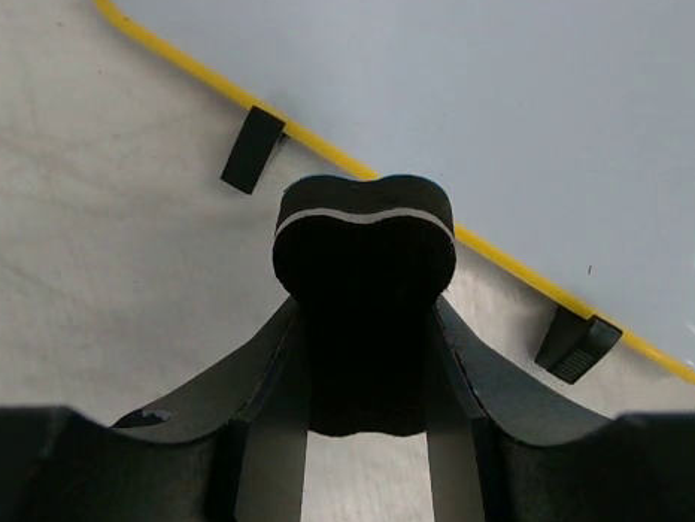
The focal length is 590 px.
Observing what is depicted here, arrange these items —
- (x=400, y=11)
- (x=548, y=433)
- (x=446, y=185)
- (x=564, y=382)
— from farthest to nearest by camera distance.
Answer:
(x=564, y=382) → (x=446, y=185) → (x=400, y=11) → (x=548, y=433)

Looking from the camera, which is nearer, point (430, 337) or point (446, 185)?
point (430, 337)

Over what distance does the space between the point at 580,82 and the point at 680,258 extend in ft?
0.252

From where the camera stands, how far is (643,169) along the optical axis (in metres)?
0.197

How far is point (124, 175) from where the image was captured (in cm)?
23.1

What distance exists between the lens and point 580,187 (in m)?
0.206

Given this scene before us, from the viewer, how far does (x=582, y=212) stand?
0.210m

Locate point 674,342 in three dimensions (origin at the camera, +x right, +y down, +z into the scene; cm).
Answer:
(13.0, 3.2, 22.6)

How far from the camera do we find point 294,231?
4.94 inches

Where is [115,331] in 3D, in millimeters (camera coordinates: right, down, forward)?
(-88, 27, 226)

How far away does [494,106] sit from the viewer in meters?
0.199

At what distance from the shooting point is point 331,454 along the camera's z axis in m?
0.235

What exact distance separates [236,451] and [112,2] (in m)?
0.204

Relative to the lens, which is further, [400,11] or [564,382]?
[564,382]

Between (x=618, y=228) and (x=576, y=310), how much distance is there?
0.038 meters

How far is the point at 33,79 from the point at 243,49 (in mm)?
86

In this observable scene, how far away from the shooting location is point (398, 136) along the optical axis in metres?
0.212

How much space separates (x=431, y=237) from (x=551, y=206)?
106 millimetres

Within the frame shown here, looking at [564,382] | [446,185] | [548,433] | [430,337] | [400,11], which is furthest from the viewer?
[564,382]

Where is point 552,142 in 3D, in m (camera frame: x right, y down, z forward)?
(0.072, -0.042, 0.200)

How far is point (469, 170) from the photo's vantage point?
212 millimetres

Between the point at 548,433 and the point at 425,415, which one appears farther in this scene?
the point at 425,415

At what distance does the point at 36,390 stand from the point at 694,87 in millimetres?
252
